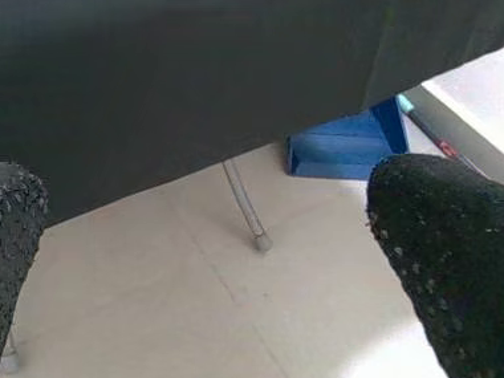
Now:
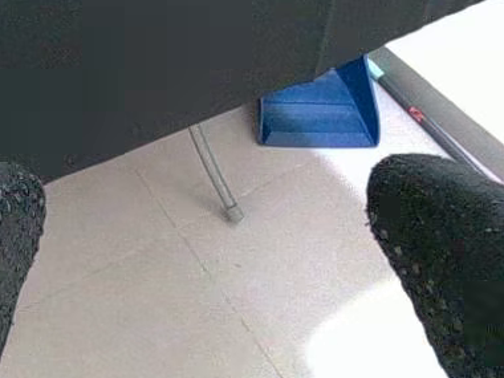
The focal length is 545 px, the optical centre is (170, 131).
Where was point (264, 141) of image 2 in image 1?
[294, 171]
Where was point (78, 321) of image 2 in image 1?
[107, 343]
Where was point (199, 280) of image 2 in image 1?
[227, 307]
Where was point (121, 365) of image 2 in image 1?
out of view
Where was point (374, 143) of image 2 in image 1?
hidden
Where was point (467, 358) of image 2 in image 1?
on the gripper
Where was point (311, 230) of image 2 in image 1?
[339, 261]
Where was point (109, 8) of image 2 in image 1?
[184, 38]
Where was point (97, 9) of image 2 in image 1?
[173, 39]
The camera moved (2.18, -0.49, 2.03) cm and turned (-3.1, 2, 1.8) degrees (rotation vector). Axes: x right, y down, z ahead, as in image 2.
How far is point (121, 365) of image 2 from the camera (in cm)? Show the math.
Match in image 1: out of view, so can't triangulate
Estimated depth ≈ 78.1 cm
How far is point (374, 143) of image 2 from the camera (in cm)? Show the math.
Match in image 1: hidden, so can't triangulate
Estimated depth ≈ 99.4 cm
